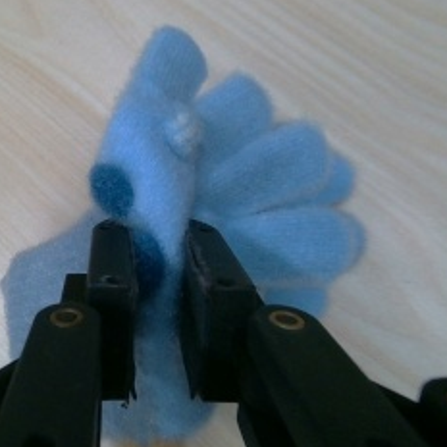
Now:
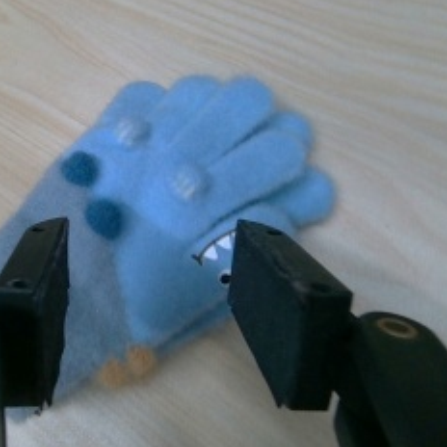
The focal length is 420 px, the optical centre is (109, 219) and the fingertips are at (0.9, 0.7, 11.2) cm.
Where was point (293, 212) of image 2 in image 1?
[316, 244]
